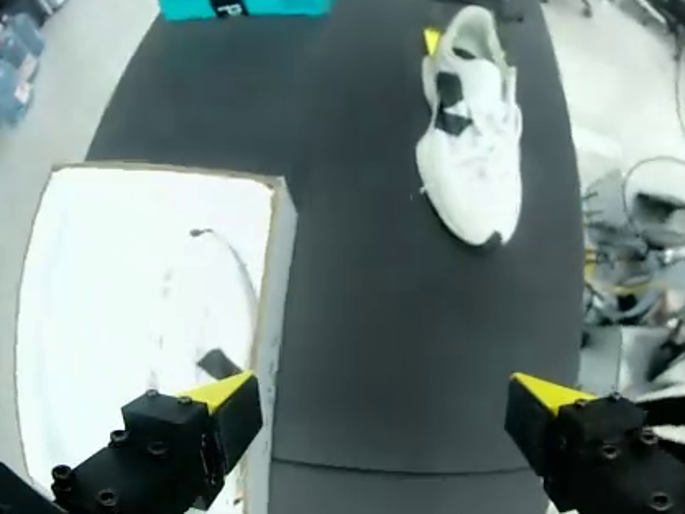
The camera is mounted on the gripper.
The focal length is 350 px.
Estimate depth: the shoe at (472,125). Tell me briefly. 0.319 metres.
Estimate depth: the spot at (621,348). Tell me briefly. 0.767 metres.
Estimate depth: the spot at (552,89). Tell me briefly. 0.426 metres.
